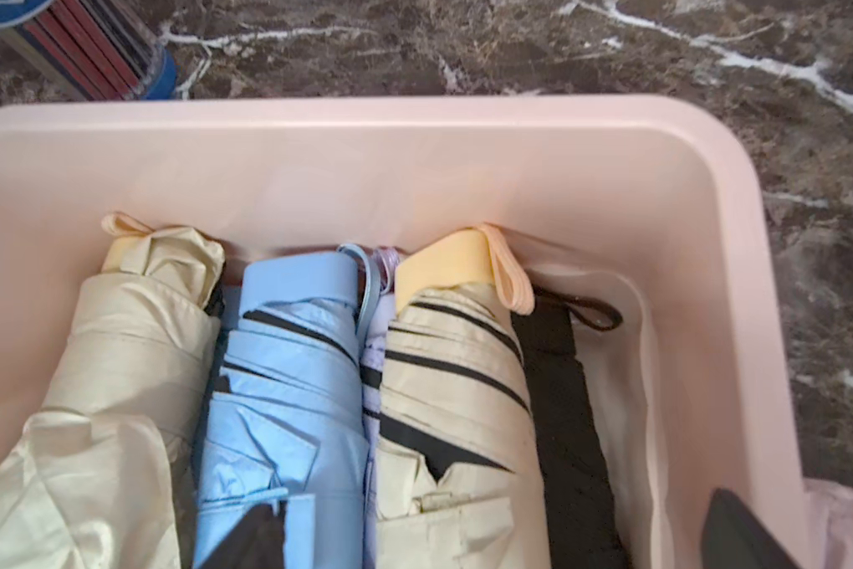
Prompt: If the robot picked up the blue umbrella at pixel (291, 407), which horizontal direction would it need to carry it to reach the black umbrella at pixel (569, 448)?
(A) left (B) right
Response: B

Prompt: Which way do you shift the gripper sideways to widen the gap between it and the cream black-striped umbrella at pixel (448, 407)?
(A) right (B) left
Response: A

